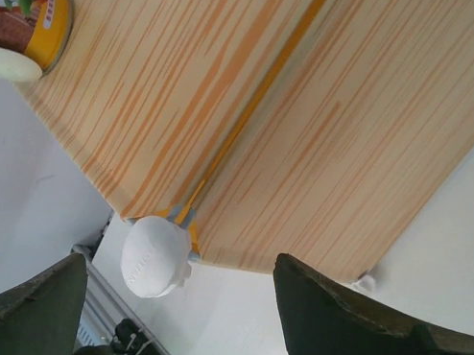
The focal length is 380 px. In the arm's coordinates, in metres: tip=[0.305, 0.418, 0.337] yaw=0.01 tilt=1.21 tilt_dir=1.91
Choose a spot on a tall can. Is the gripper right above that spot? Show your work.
Tall can: at (26, 21)
Spot straight below the gripper: (180, 260)
Error right in the picture ≈ -0.107 m
Error up in the picture ≈ 0.152 m
Picture right, in the arm's axes = (cos(yaw), sin(yaw)) = (cos(0.01), sin(0.01)) = (1.000, 0.010)
Picture up, in the arm's axes = (-sin(yaw), cos(yaw)) = (-0.010, 1.000)
Move = error right · picture right + error up · picture up = -0.107 · (1.000, 0.010) + 0.152 · (-0.010, 1.000) = (-0.109, 0.151) m
New position = tip + move = (0.305, 0.418) + (-0.109, 0.151) = (0.196, 0.569) m
Length of the move = √((-0.109)² + 0.151²) = 0.186 m
Lined up (within 0.02 m)? 0.186 ≥ 0.02, so no
